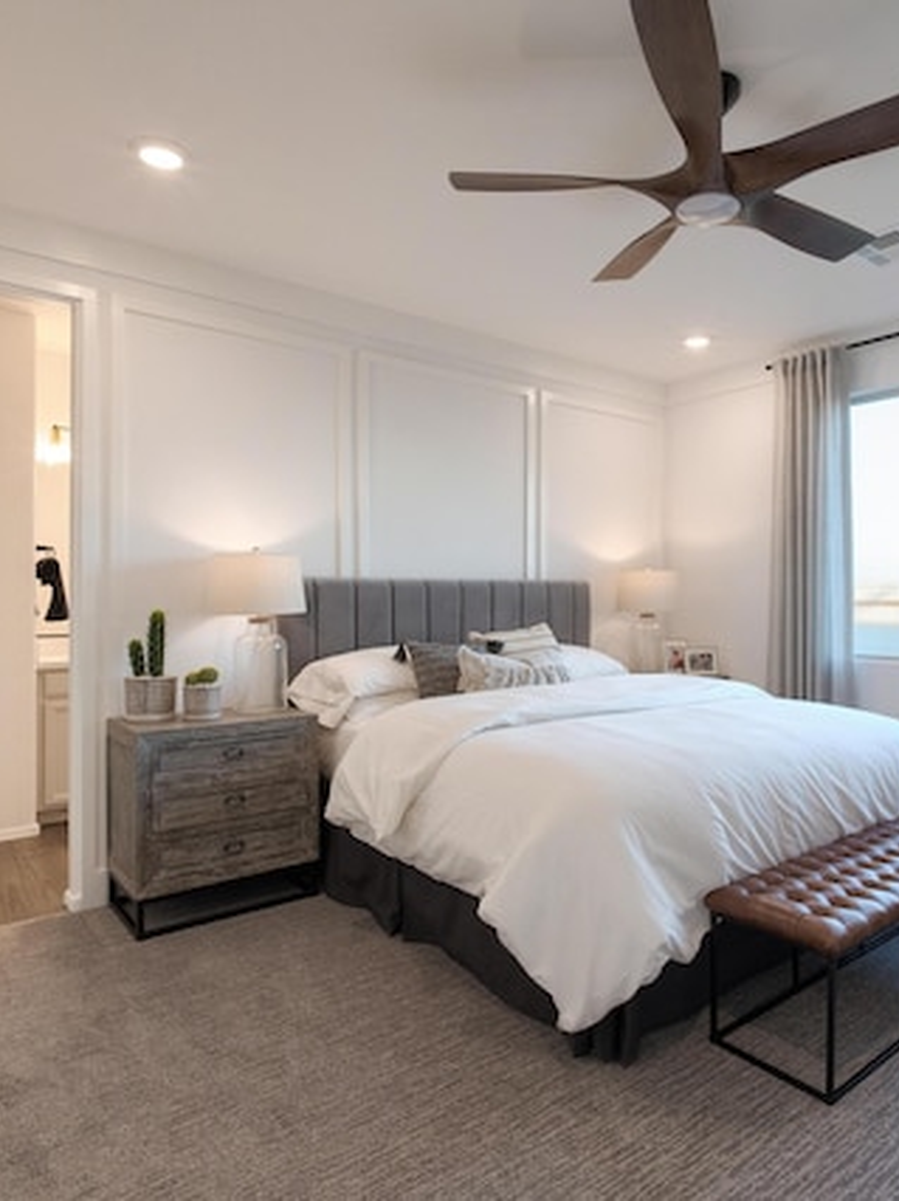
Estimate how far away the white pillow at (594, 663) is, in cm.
411.3
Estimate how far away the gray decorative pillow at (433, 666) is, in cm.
358.6
